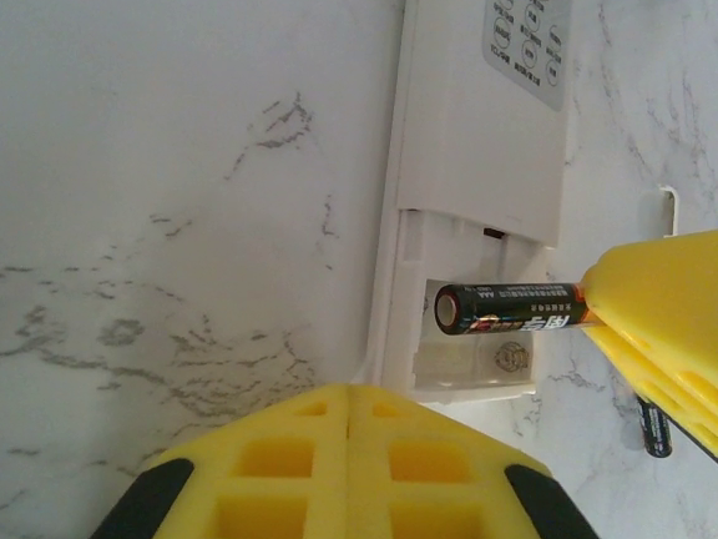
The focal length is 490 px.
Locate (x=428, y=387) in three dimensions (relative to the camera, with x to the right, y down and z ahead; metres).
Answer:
(0.014, 0.024, 0.102)

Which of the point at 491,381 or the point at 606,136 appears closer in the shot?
the point at 491,381

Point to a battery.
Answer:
(509, 310)

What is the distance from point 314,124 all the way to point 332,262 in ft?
0.088

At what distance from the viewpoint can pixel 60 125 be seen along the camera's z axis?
0.063 metres

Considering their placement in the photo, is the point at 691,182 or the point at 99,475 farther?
the point at 691,182

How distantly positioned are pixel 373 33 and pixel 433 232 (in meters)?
0.044

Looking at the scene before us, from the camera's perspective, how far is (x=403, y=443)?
0.071m

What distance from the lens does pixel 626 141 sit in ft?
0.646

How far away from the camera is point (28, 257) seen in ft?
0.201

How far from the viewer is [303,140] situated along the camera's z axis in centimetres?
9.0

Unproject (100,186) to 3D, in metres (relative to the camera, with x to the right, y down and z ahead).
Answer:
(-0.036, -0.012, 0.067)

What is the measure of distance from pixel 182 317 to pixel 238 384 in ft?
0.052

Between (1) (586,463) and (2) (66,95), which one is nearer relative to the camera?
(2) (66,95)

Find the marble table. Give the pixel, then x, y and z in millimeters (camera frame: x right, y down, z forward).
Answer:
(136, 211), at (-33, -9, 70)

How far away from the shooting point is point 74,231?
0.213 ft

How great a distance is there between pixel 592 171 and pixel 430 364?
11.4cm

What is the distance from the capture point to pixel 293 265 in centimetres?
9.0

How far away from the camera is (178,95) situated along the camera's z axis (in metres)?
0.074
